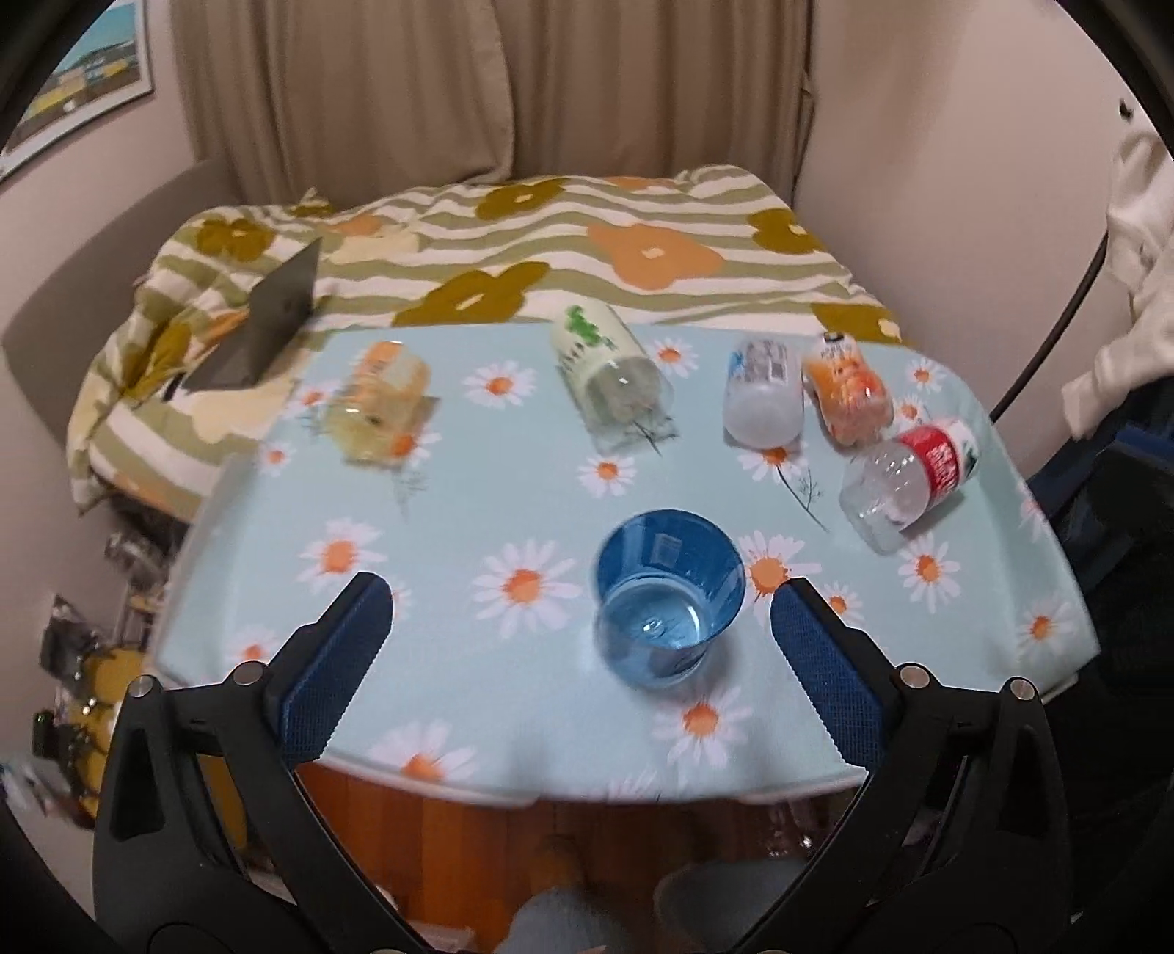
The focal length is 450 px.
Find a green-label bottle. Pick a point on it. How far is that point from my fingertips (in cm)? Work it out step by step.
Where the fingertips would meet: pixel (583, 567), depth ≈ 13.1 cm
Green-label bottle: pixel (608, 374), depth ≈ 30.4 cm
Ahead = object depth - fingertip depth = 30.4 - 13.1 = 17.3 cm
Right of the fingertips ≈ 1.7 cm
Down from the fingertips ≈ -8.5 cm
Total distance = √(ahead² + right² + down²) = √(17.3² + 1.7² + (-8.5)²) = 19.4 cm
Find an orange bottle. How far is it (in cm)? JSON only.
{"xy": [843, 388], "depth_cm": 30.3}
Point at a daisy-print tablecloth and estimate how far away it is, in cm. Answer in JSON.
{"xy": [513, 505], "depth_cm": 30.2}
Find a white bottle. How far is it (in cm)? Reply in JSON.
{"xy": [763, 392], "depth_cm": 29.3}
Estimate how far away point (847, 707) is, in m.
0.068
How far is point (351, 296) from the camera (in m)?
0.861
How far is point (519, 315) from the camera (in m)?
0.715
